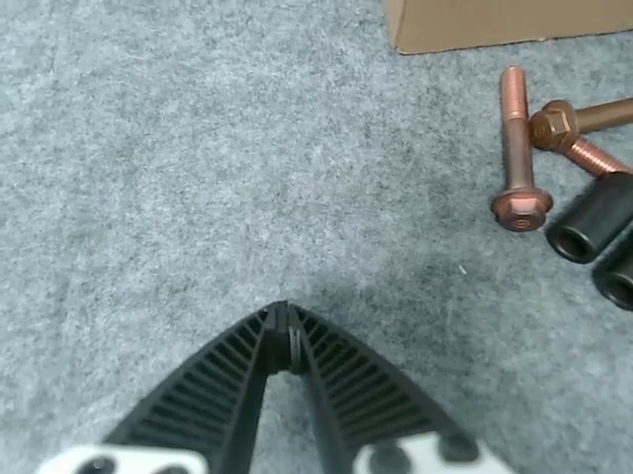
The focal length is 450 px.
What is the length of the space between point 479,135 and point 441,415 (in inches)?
5.42

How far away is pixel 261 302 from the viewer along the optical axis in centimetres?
16.5

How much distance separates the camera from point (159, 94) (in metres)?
0.198

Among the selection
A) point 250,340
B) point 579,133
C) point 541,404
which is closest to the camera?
point 250,340

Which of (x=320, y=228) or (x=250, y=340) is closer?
(x=250, y=340)

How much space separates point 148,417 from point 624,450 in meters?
0.152

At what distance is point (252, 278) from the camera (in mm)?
168

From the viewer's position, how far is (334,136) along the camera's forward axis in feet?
0.622

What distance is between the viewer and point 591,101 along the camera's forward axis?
0.639ft

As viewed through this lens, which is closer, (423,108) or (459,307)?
(459,307)

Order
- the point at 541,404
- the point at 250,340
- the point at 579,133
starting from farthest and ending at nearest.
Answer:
the point at 579,133 → the point at 541,404 → the point at 250,340

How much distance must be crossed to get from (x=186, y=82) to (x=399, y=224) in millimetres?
114

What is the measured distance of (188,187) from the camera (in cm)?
18.2

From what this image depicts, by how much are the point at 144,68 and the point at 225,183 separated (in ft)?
0.233

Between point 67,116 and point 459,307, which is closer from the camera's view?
point 459,307

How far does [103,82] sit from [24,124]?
38mm

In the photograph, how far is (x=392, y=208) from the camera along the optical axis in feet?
0.582

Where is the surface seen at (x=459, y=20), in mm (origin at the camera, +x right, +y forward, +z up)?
(59, 182, 88)

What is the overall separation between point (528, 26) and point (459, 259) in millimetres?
106

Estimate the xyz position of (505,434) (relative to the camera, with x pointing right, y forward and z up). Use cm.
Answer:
(6.3, 14.8, -6.6)

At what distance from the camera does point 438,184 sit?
0.594ft

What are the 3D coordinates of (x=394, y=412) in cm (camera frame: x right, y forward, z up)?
(1.5, 8.5, -3.3)

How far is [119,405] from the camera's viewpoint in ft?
0.502
